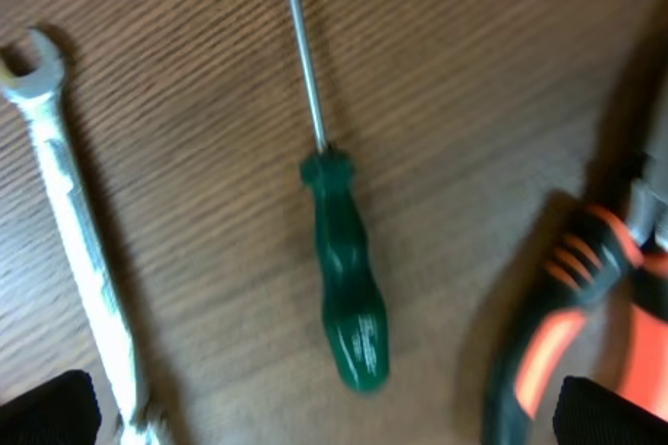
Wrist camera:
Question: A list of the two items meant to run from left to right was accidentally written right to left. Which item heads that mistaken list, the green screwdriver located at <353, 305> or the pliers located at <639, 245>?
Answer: the pliers

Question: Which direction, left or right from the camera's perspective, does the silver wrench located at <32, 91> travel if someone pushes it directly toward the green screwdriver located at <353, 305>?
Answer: right

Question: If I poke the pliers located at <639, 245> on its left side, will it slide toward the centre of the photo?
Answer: no

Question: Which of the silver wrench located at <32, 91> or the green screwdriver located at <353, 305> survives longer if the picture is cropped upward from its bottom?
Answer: the silver wrench

